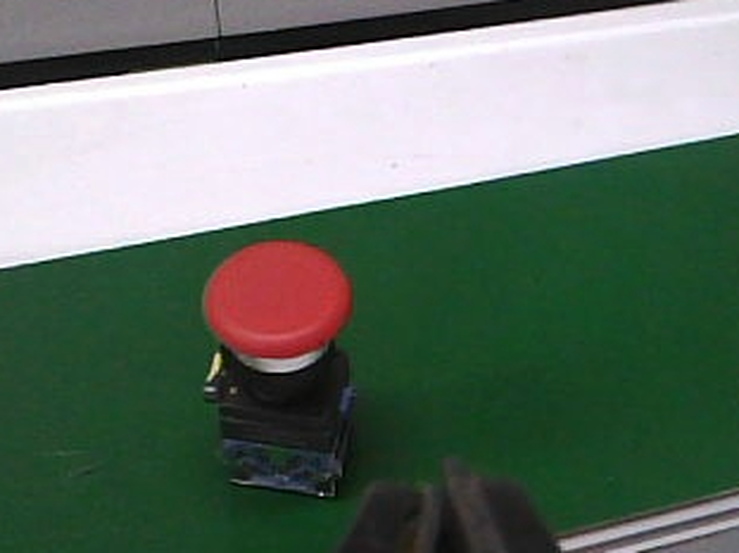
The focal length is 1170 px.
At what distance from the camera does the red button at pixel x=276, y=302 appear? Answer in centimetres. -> Maybe 29.8 cm.
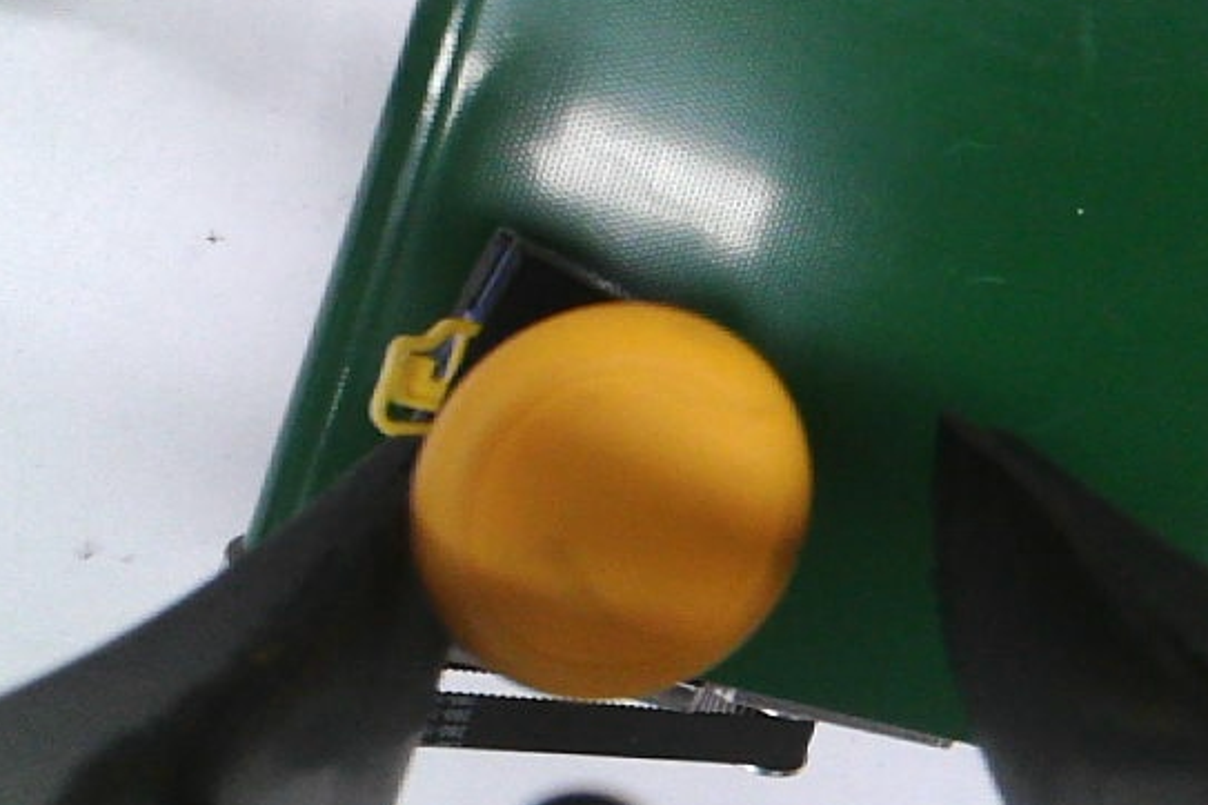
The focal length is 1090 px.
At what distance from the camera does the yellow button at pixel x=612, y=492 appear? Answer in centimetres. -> Maybe 10.4 cm.
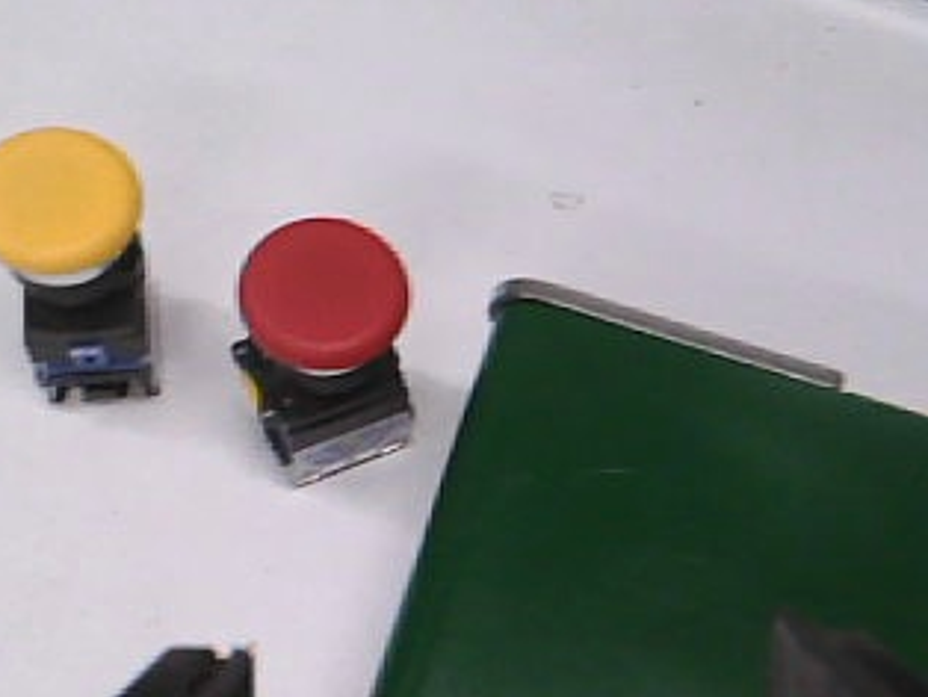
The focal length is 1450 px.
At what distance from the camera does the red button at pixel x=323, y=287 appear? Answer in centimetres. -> Maybe 32.2 cm.
